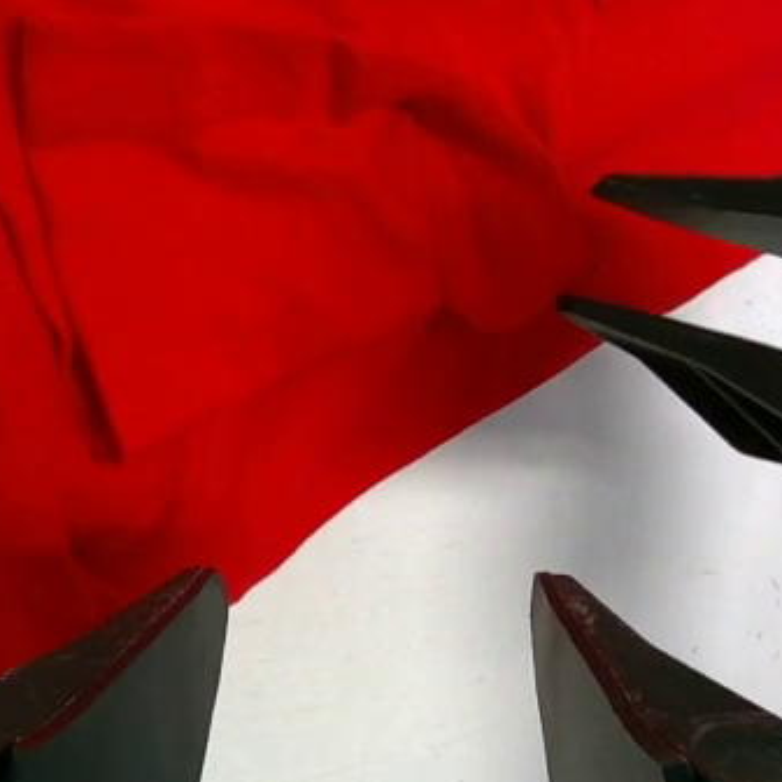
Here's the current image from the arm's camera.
**Question:** For the cloth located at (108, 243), what's the left/right correction for the gripper?
(A) left by 2.1 inches
(B) right by 2.1 inches
**Answer:** (A)

**Question:** Camera-to-cloth range?
(A) 3.7 inches
(B) 13.1 inches
(C) 7.0 inches
**Answer:** (C)

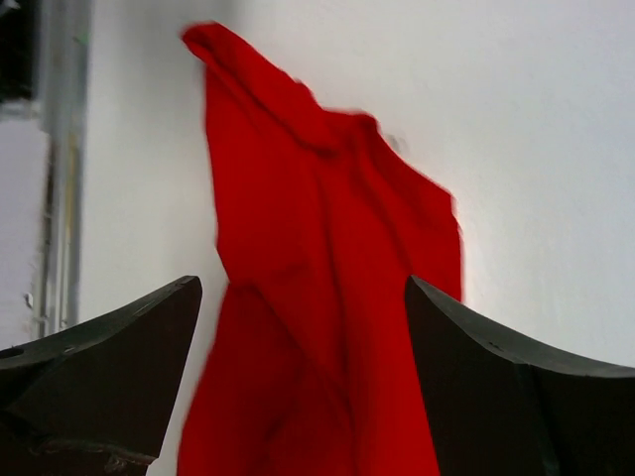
**Question:** Camera-to-cloth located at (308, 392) range?
(A) 11.4 inches
(B) 1.4 inches
(C) 2.9 inches
(D) 5.7 inches
**Answer:** (A)

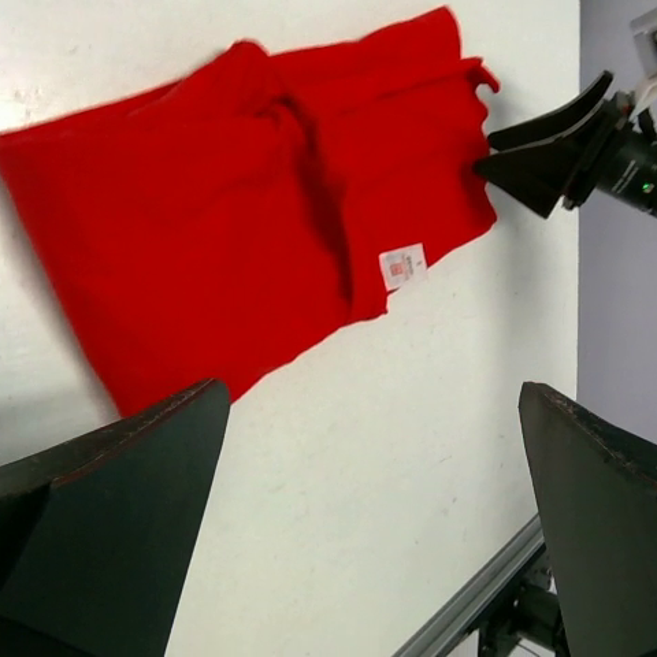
**Question:** Camera-to-cloth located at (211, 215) range?
(A) 10.0 inches
(B) 5.7 inches
(C) 17.5 inches
**Answer:** (A)

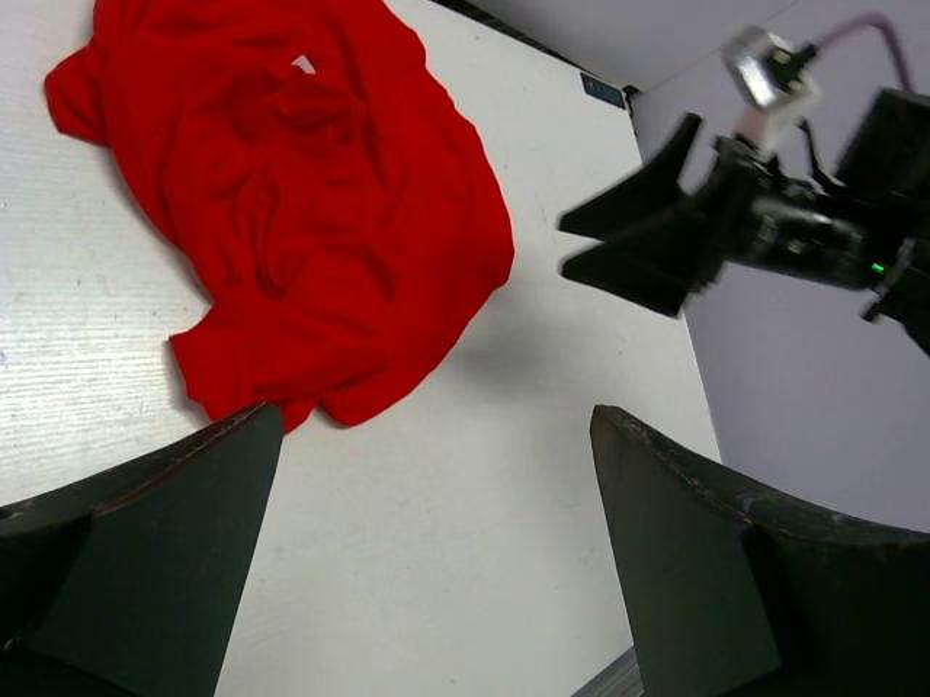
**Question:** Camera-to-cloth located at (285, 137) range?
(A) 9.1 inches
(B) 2.7 inches
(C) 16.6 inches
(D) 4.9 inches
**Answer:** (C)

